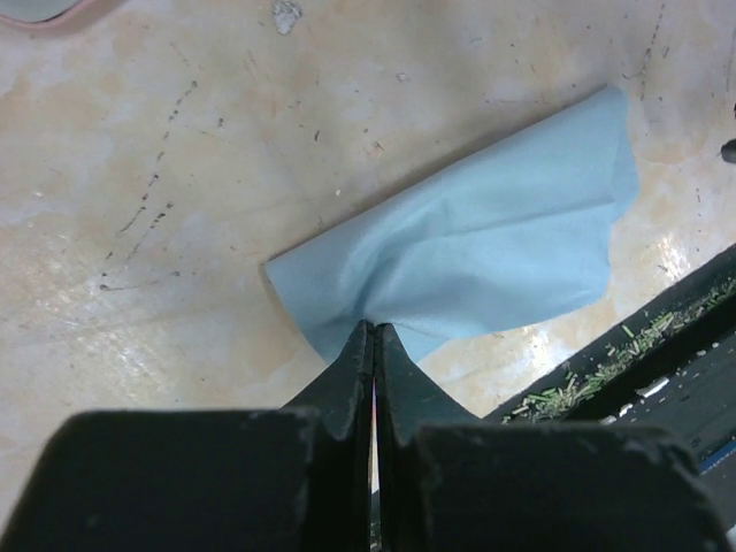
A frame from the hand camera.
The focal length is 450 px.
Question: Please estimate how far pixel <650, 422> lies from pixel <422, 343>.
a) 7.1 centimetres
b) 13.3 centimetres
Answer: b) 13.3 centimetres

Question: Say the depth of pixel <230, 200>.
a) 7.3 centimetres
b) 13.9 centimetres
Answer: b) 13.9 centimetres

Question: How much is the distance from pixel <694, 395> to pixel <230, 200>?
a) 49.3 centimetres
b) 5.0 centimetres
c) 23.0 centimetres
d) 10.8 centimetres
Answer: c) 23.0 centimetres

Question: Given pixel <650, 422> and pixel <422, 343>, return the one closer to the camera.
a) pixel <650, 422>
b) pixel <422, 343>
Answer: b) pixel <422, 343>

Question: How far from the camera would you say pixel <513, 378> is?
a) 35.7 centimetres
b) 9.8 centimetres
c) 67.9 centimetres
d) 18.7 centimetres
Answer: d) 18.7 centimetres

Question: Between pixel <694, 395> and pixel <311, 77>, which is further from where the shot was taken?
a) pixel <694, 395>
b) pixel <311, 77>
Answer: a) pixel <694, 395>

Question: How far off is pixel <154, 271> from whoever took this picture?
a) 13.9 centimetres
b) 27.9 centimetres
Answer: a) 13.9 centimetres

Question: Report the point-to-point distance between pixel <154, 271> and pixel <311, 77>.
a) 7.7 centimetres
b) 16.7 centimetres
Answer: a) 7.7 centimetres

